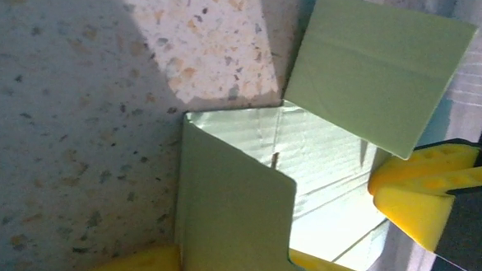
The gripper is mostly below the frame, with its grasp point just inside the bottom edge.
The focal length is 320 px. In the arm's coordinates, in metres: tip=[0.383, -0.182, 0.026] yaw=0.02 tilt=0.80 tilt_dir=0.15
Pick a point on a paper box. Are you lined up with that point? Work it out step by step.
Paper box: at (271, 174)
Spot straight below the gripper: (192, 241)
Error right in the image: about -0.007 m (as if seen from straight overhead; perspective puts the point's pixel right of the landing spot)
Error up in the image: about 0.038 m
Image right, in the arm's axes = (cos(yaw), sin(yaw)) = (cos(0.02), sin(0.02)) = (1.000, 0.020)
Image up, in the arm's axes = (-sin(yaw), cos(yaw)) = (-0.020, 1.000)
Move = error right * image right + error up * image up = -0.007 * (1.000, 0.020) + 0.038 * (-0.020, 1.000) = (-0.008, 0.038) m
Goal = tip + move = (0.383, -0.182) + (-0.008, 0.038) = (0.375, -0.144) m
Length of the move = sqrt((-0.008)^2 + 0.038^2) = 0.039 m
Lined up (within 0.02 m)? 0.039 >= 0.02, so no
